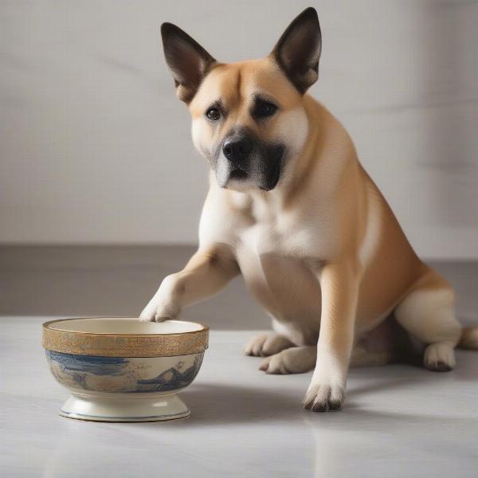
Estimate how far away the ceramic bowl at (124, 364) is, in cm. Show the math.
Endpoints: (41, 344), (208, 344)
Physical size ≈ 22.0 cm
Size in pixels = 208 − 41 = 167 px
Focal length ≈ 1620 px
Depth = focal length × physical size / size in pixels = 1620 × 22.0 / 167 = 213.4 cm
